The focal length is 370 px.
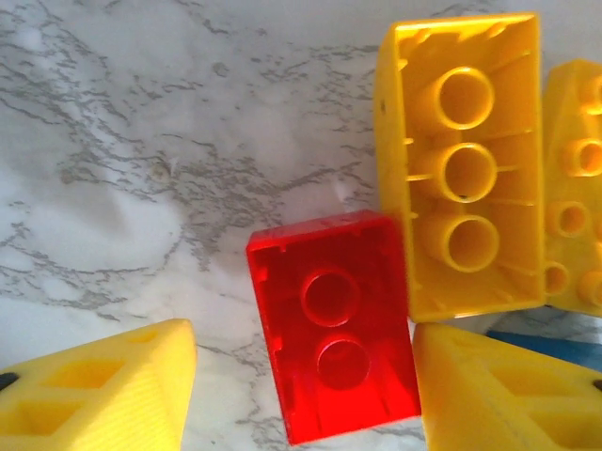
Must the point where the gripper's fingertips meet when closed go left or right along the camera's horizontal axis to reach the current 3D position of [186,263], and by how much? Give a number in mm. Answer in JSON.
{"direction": "left", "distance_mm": 32}

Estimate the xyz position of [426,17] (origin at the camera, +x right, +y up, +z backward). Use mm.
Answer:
(33, 55, -96)

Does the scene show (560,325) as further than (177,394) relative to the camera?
Yes

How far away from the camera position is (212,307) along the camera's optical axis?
0.102 meters

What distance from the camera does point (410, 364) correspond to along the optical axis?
0.278 ft

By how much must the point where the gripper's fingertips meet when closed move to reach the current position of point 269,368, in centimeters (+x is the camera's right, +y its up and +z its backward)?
(-1.0, -1.2, -1.0)

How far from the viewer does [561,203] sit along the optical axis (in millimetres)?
92

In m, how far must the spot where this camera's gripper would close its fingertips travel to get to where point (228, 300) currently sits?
0.023

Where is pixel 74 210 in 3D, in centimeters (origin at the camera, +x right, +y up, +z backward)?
(-5.9, 0.3, -9.6)

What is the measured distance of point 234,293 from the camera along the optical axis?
4.01 inches

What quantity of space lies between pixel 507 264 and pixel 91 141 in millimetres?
109

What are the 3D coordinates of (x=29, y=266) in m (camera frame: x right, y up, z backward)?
(-0.072, -0.011, -0.097)

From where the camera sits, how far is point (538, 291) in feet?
0.272

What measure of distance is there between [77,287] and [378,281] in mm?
79

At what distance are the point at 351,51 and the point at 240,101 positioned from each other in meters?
0.032

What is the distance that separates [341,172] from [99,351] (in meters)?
0.070

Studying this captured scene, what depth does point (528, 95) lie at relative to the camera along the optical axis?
79 mm

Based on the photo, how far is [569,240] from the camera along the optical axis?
3.70 inches

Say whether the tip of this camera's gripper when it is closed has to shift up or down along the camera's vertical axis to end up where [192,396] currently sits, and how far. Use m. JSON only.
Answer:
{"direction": "down", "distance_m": 0.020}

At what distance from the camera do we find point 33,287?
0.098 m

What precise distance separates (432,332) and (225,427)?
0.066 metres

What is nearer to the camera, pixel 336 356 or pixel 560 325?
pixel 336 356

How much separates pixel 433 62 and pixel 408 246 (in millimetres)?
40

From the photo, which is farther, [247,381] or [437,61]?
[247,381]

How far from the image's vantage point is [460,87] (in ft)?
0.262
